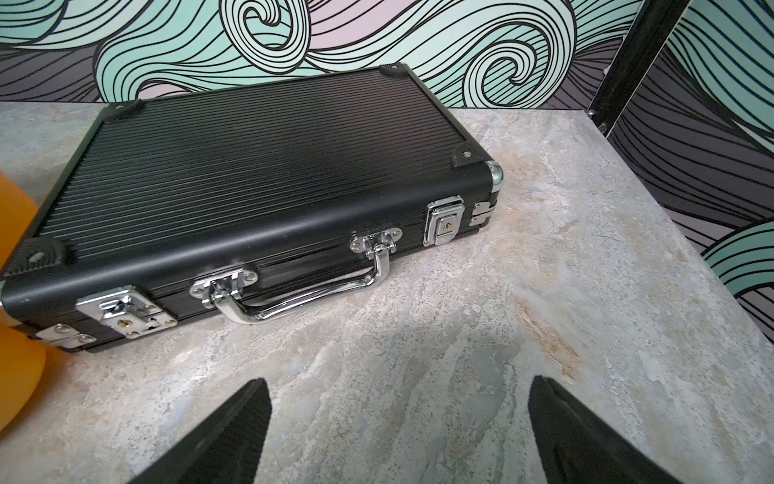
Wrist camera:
How far is the black ribbed case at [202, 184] from my fingertips?
[1] 168 mm
[2] 106 mm
[3] 268 mm
1
